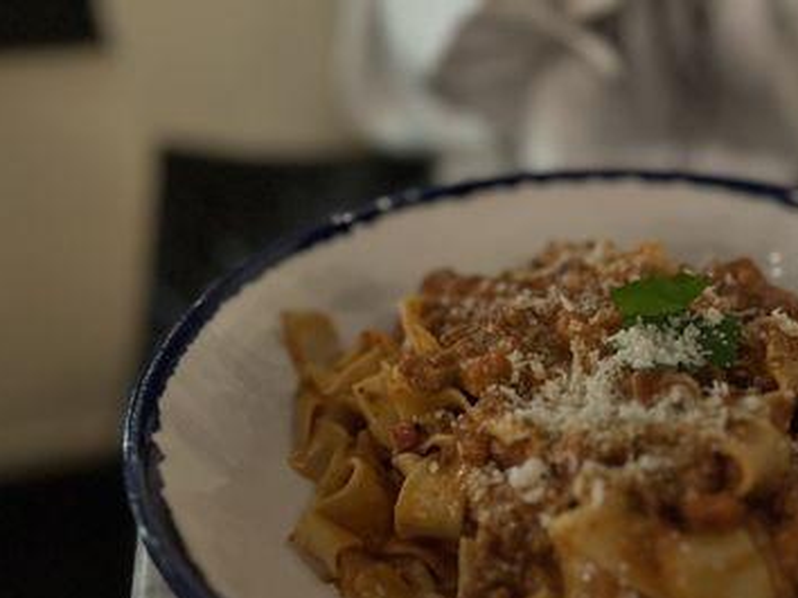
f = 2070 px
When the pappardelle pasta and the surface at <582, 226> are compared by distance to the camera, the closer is the pappardelle pasta.
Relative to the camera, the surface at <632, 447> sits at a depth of 48.9 centimetres.
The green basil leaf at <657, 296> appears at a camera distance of 51.6 centimetres.
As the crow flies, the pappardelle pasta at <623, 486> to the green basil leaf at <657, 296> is 6.0 centimetres.
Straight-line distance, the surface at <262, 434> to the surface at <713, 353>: 11.9 centimetres.
